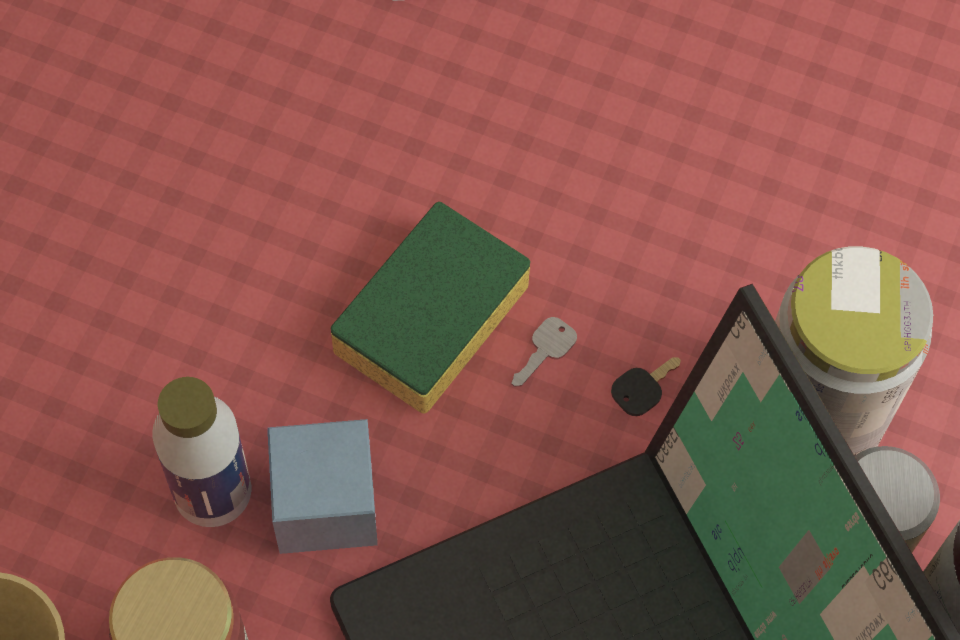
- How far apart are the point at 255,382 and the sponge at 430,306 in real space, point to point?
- Just about 117 mm.
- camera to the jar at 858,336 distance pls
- Maybe 1028 mm.
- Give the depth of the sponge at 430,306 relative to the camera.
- About 1162 mm from the camera.
